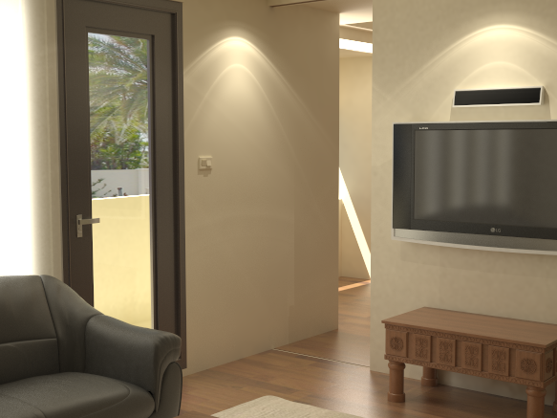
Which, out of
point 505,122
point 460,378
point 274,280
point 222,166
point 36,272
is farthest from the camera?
point 274,280

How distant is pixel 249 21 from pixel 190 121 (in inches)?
37.2

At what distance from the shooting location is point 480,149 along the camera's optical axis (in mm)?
5101

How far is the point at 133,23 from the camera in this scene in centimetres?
520

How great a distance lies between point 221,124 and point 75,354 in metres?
2.12

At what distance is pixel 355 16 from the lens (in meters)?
7.10

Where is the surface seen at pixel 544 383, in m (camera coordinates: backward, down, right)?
(-4.53, 0.93, 1.42)

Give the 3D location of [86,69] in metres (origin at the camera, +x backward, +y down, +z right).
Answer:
(-4.96, -0.82, -1.13)

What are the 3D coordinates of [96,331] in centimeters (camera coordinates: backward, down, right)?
(-428, 62, -93)

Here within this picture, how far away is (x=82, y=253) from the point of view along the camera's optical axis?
4978 millimetres

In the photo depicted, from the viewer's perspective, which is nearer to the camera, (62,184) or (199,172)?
(62,184)

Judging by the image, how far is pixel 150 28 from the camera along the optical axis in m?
5.32

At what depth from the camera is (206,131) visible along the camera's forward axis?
5737mm

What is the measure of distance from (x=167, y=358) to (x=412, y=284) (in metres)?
2.08

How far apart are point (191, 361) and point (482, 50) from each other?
276cm

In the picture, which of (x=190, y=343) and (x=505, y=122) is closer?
(x=505, y=122)

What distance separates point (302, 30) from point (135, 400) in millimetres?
3560

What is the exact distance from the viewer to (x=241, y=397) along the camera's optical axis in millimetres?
5207

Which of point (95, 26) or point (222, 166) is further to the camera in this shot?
point (222, 166)

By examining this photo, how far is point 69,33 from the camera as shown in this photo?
15.8 feet

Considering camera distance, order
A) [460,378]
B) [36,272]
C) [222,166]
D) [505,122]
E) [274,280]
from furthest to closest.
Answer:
[274,280] → [222,166] → [460,378] → [505,122] → [36,272]

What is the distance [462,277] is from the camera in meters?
5.35

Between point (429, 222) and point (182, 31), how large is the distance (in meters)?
2.01
